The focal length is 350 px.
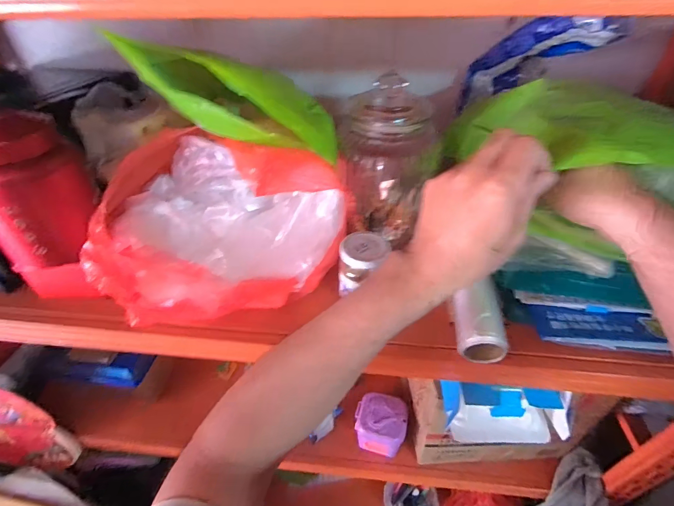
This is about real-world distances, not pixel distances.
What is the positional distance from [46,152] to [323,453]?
79.8cm

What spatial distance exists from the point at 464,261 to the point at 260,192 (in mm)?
206

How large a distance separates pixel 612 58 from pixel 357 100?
1.419 feet

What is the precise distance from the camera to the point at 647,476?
1.736 ft

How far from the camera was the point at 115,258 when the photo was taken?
396mm

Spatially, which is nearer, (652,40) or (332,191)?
(332,191)

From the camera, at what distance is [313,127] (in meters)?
0.41

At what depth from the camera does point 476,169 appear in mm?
258

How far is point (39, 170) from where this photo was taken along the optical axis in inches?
15.31

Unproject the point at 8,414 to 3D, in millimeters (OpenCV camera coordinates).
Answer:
(-587, 288, 620)

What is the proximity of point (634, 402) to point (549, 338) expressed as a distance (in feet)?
1.08

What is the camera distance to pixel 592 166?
10.68 inches

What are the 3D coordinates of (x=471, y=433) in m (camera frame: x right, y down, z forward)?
(0.172, 0.231, 0.444)

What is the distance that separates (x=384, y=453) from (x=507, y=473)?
0.789 feet

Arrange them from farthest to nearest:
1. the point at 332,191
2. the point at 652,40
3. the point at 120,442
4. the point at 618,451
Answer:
the point at 120,442, the point at 618,451, the point at 652,40, the point at 332,191

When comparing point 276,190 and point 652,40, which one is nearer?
point 276,190

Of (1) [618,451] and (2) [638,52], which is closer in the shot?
(2) [638,52]

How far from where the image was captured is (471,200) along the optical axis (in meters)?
0.25

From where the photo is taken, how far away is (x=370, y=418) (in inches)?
23.97

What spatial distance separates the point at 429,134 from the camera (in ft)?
1.42

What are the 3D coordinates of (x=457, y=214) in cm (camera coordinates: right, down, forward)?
(9.0, -2.9, 26.0)

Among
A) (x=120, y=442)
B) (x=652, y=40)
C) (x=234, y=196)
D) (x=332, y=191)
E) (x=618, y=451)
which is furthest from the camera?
(x=120, y=442)

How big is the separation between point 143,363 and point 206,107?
0.52 metres
